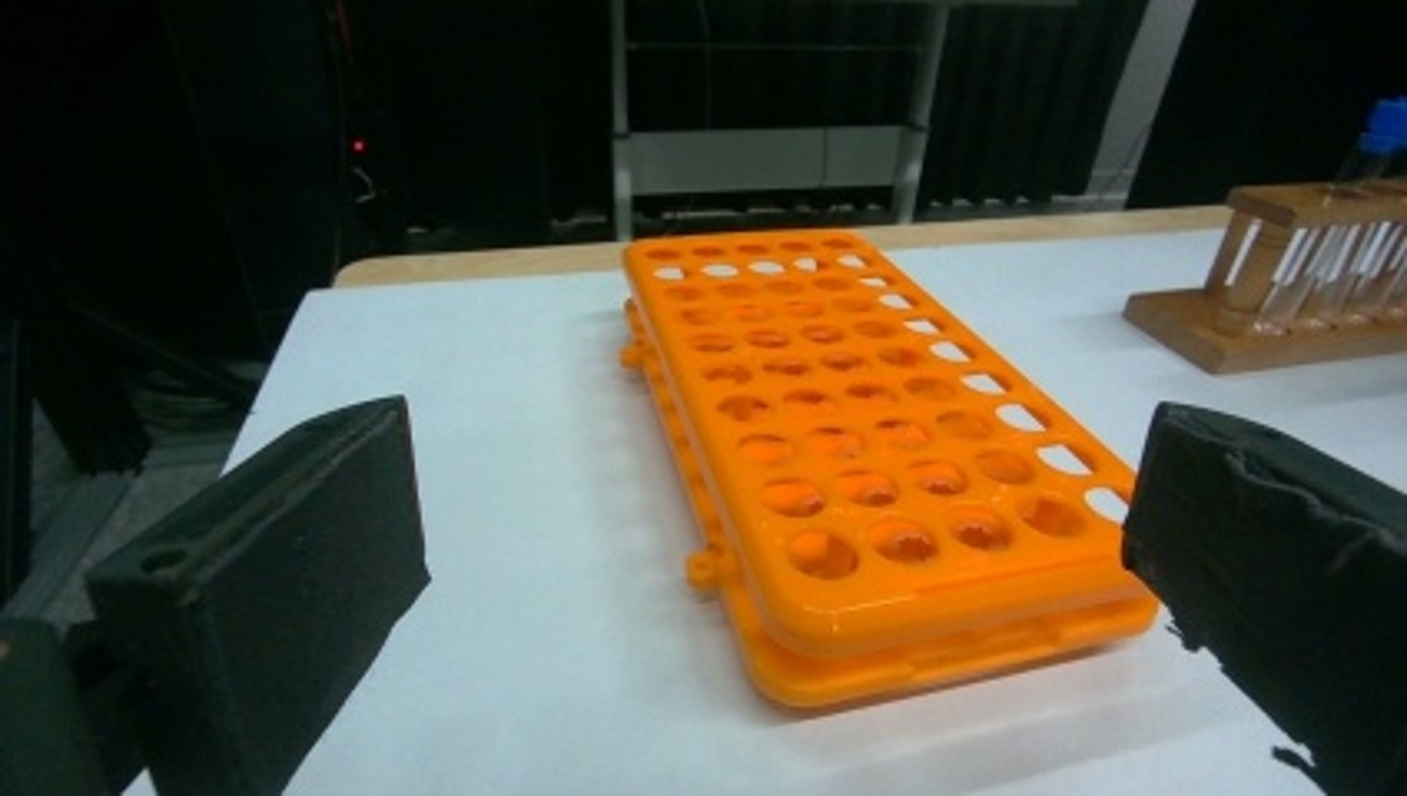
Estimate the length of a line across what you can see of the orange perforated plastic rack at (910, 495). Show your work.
Real size ≈ 12.7 cm
Edge pixels: (687, 491), (1043, 397)
Size in pixels = √((1043 − 687)² + (491 − 397)²) = 368 px
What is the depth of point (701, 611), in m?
0.228
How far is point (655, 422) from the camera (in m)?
0.313
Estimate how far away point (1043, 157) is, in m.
2.484
